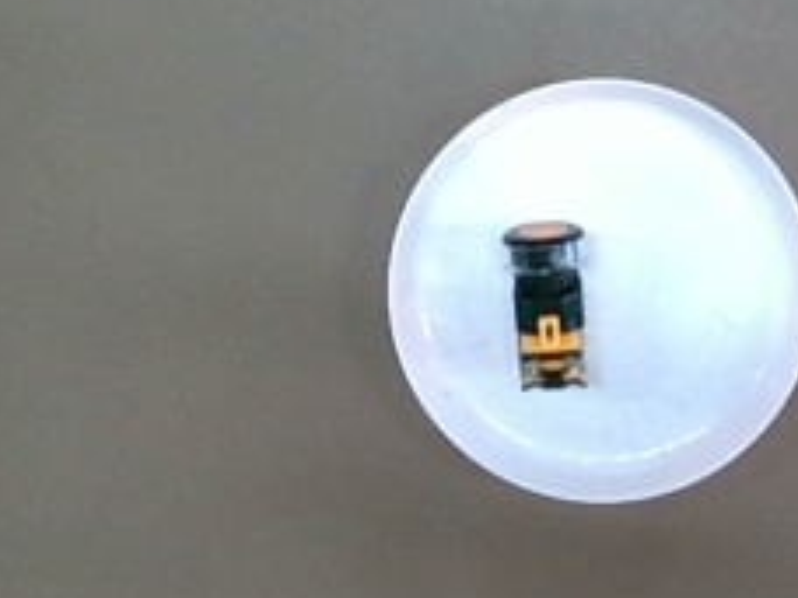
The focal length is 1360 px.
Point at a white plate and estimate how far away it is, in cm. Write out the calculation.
Location: (701, 295)
Edges: (603, 82), (603, 501)
Size in pixels = 501 - 82 = 419 px
Real size: about 18.6 cm
Distance = focal length * real size / size in pixels = 1360 * 18.6 / 419 = 60.4 cm
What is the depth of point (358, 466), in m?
0.620
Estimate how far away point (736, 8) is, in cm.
58.7
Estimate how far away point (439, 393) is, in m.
0.604
